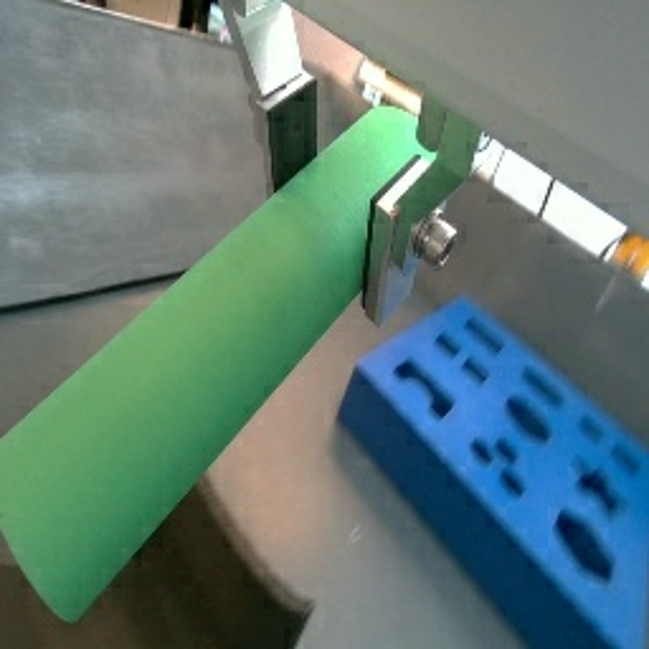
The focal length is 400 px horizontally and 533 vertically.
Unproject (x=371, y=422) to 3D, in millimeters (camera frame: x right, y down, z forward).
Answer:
(46, 62, 332)

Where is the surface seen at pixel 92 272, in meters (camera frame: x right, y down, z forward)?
(-0.201, -0.035, 0.351)

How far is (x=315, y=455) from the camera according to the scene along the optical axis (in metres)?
0.322

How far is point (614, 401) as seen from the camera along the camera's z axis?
44.1cm

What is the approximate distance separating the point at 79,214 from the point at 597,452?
19.66 inches

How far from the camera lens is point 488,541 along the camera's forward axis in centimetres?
27.9

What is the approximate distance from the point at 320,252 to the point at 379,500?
0.777 ft

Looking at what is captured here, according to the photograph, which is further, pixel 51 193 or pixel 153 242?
pixel 153 242

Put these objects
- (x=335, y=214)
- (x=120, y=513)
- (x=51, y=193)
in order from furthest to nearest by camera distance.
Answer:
(x=51, y=193) > (x=335, y=214) > (x=120, y=513)

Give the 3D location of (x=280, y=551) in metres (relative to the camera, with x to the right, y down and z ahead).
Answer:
(-0.024, 0.113, 0.260)

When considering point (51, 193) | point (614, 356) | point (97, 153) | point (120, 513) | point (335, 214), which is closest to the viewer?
point (120, 513)

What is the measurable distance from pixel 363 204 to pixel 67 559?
10.4 centimetres

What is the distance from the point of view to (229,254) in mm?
113

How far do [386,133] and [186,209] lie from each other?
0.334 meters

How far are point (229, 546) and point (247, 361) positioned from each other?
117mm

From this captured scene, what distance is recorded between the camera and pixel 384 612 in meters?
0.256

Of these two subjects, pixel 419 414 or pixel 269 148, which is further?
pixel 419 414

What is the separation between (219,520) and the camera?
19.7 cm

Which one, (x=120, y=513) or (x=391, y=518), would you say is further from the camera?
(x=391, y=518)

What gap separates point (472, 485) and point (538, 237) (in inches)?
12.07

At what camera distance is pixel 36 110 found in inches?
13.22

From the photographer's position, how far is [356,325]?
46.8cm

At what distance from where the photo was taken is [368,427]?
0.334 metres
